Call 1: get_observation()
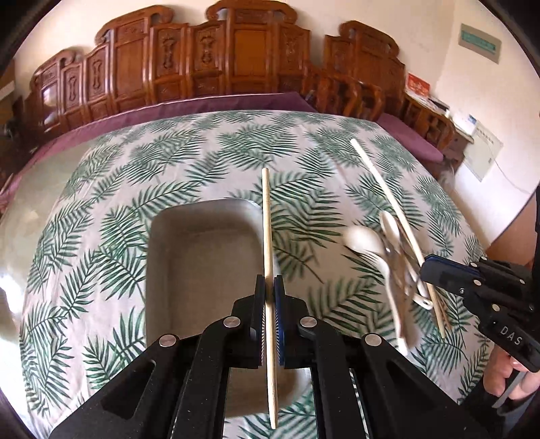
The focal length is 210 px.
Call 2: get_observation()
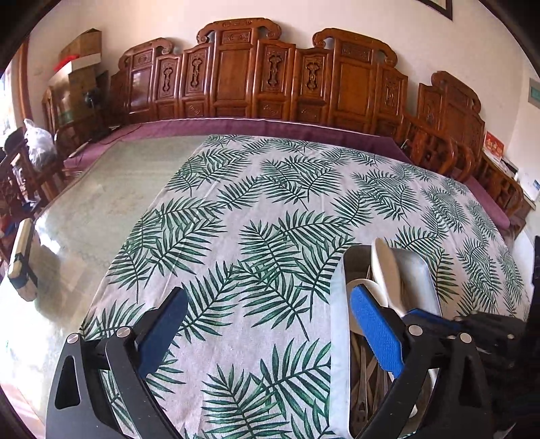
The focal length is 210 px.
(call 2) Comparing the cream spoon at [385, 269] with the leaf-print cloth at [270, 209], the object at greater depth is the leaf-print cloth.
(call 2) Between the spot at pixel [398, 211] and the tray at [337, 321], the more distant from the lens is the spot at pixel [398, 211].
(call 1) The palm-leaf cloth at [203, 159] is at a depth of 359 mm.
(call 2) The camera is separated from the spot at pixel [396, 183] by 439 mm.
